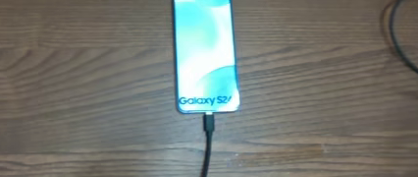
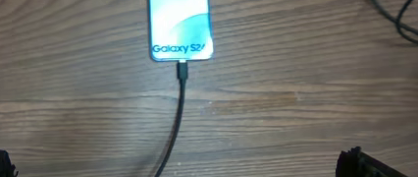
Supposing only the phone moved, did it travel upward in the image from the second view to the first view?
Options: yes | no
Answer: no
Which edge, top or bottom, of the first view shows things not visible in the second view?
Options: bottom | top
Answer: top
